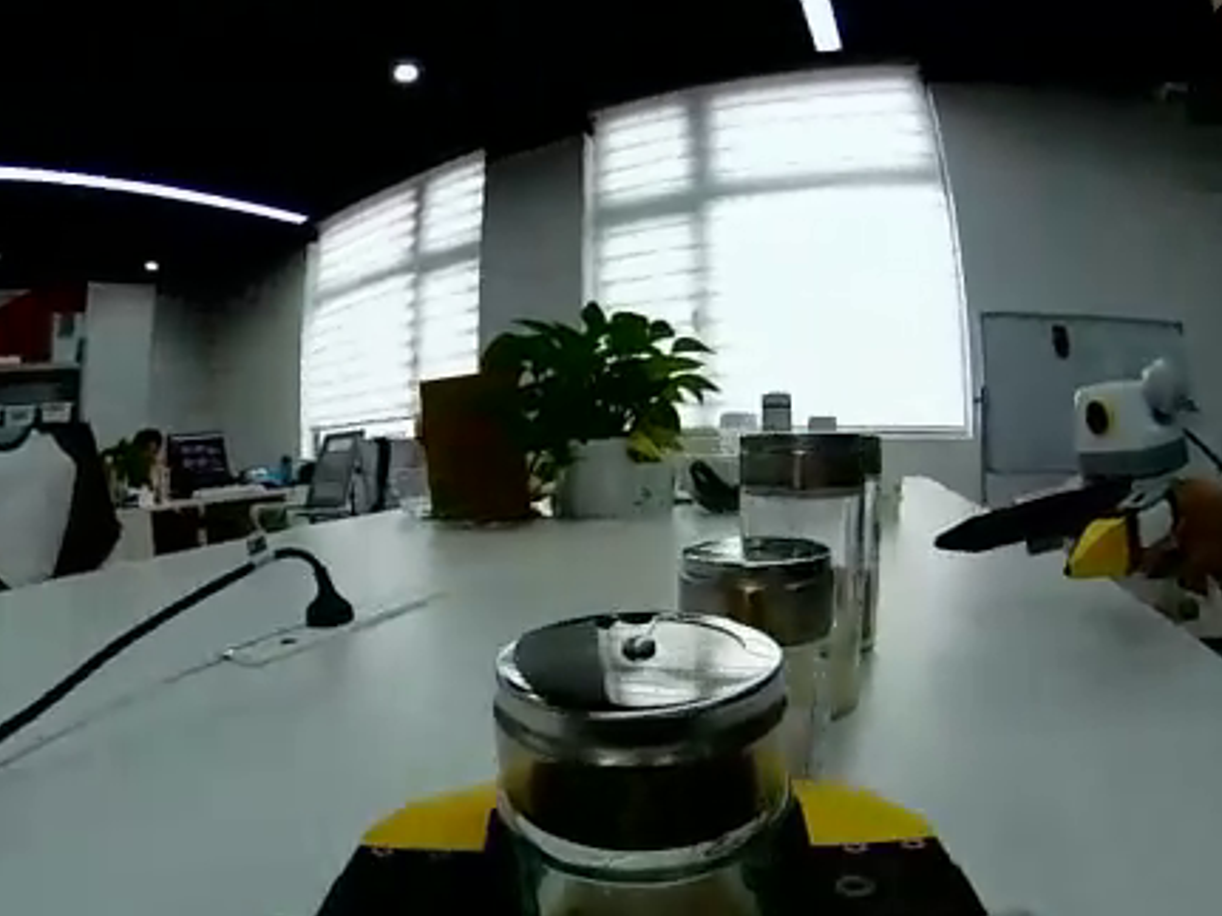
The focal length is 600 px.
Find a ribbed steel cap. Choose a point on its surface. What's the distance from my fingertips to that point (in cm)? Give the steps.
Where the fingertips would meet: pixel (640, 757), depth ≈ 12.4 cm
Ribbed steel cap: pixel (781, 463), depth ≈ 22.7 cm
Ahead = object depth - fingertip depth = 22.7 - 12.4 = 10.3 cm
Right of the fingertips ≈ 5.3 cm
Down from the fingertips ≈ -7.6 cm
Distance = √(ahead² + right² + down²) = √(10.3² + 5.3² + (-7.6)²) = 13.9 cm
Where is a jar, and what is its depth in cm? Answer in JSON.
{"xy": [636, 718], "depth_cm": 7.4}
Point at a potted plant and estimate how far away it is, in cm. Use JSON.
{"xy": [605, 387], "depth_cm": 95.7}
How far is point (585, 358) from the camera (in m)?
0.938
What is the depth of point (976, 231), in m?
2.006
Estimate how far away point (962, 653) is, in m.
0.302
